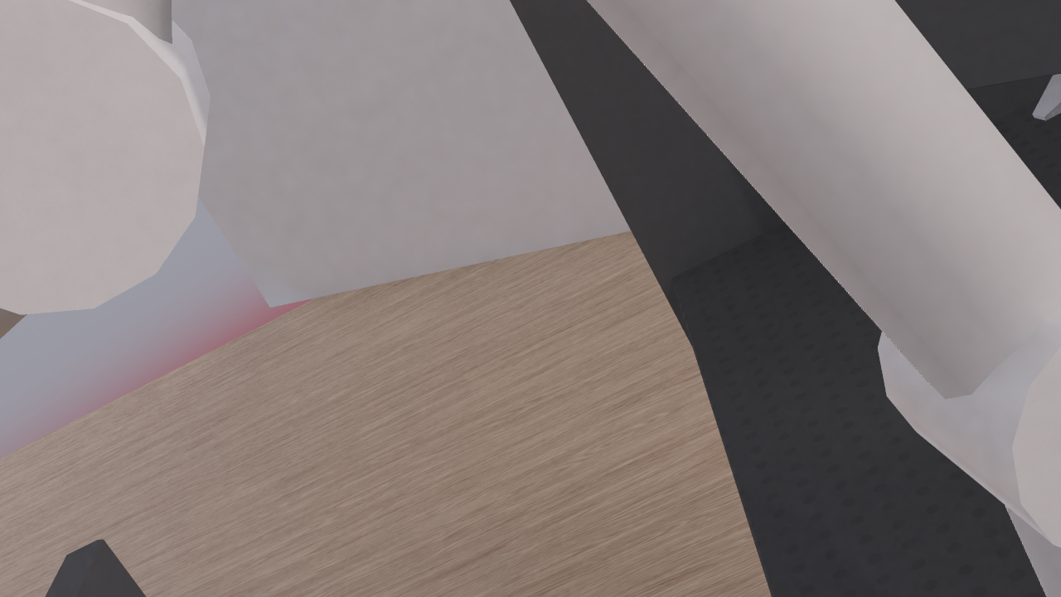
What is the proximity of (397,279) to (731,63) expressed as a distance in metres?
4.371

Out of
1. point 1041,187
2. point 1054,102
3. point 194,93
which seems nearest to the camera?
point 194,93

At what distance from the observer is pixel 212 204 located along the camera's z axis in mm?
4987

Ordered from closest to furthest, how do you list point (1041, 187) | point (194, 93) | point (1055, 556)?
point (194, 93) < point (1041, 187) < point (1055, 556)

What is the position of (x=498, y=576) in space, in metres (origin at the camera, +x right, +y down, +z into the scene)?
(-0.062, 0.537, 2.745)

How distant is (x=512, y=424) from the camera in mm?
3304

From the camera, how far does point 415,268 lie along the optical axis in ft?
15.133

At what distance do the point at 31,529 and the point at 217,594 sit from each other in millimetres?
1312

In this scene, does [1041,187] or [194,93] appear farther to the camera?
[1041,187]

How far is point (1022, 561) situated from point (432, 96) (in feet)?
11.746

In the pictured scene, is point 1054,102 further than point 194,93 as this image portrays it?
Yes

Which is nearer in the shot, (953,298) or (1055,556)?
(953,298)

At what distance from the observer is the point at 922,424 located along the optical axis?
436 mm

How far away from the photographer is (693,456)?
277.7cm

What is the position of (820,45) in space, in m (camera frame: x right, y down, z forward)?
(0.071, -0.062, 0.347)

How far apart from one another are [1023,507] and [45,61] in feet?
0.900

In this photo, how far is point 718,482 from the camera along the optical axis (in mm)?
2652

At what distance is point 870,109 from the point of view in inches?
13.95

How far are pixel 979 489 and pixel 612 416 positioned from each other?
7.800ft

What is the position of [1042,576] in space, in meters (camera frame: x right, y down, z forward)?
(0.158, 0.086, 0.439)

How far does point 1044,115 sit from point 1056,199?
12.1cm

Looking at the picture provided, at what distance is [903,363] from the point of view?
0.437 meters

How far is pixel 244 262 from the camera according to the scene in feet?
16.687
